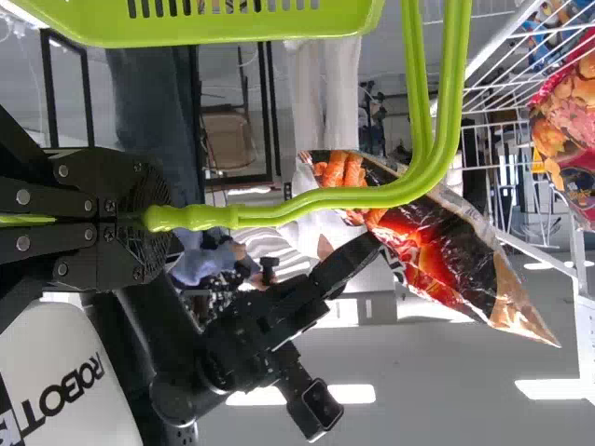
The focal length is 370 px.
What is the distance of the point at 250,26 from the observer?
0.892ft

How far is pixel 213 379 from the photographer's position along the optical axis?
286mm

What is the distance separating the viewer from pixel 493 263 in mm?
236

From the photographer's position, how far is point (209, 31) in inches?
10.80

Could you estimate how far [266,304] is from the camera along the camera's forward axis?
1.007ft

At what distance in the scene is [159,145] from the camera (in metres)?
1.110
